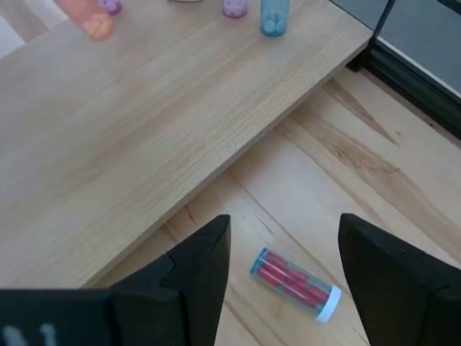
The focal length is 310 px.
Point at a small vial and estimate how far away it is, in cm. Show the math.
Pixel: (298, 284)
Edges: (253, 263), (334, 308)
Apparent span = √((334 − 253)² + (308 − 263)²) = 93 px
Physical span ≈ 6.3 cm
Depth = focal length × physical span ÷ apparent span = 310 × 6.3 ÷ 93 = 21.0 cm
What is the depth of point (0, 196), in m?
0.211
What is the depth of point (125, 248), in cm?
20.1
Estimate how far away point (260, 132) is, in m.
0.235
